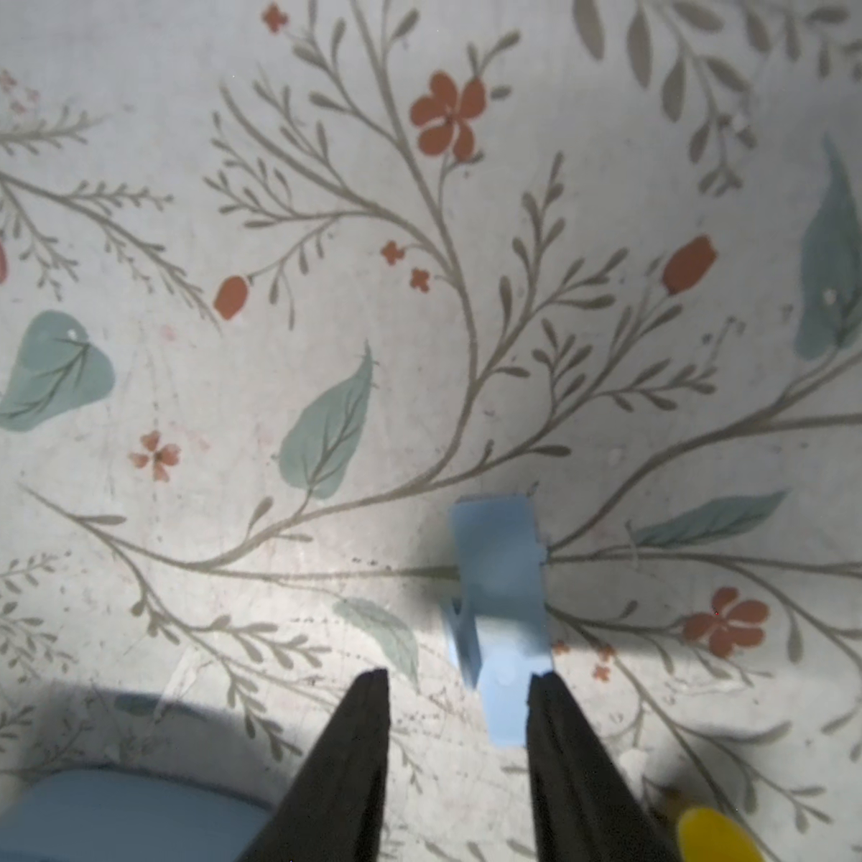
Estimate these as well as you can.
How far forward, along the gripper's axis, is the loose cover at column 499, row 568 from the tips of the jaws?
1.9 centimetres
lateral/vertical alignment correction for the loose cover at column 499, row 568
0.7 centimetres right / 1.4 centimetres up
